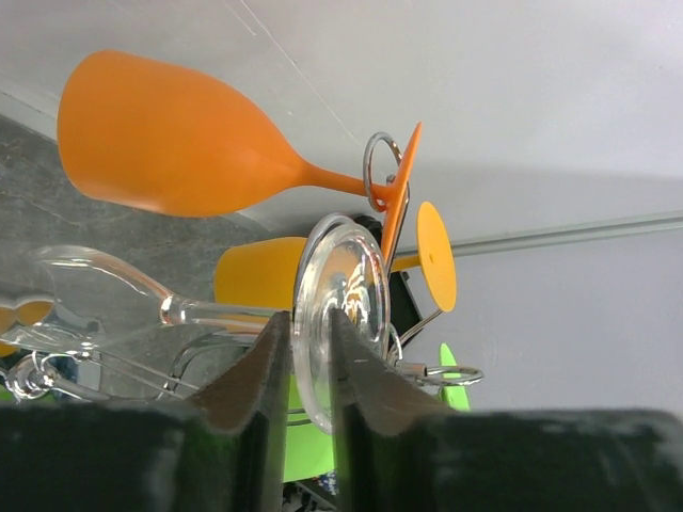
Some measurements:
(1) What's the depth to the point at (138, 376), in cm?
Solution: 48.9 centimeters
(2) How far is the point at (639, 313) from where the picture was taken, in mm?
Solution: 840 millimeters
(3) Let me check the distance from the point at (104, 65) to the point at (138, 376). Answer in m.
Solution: 0.364 meters
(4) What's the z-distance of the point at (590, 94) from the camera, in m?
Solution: 0.477 meters
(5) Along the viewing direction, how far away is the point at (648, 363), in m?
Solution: 0.818 meters
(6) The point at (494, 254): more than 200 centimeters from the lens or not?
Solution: no
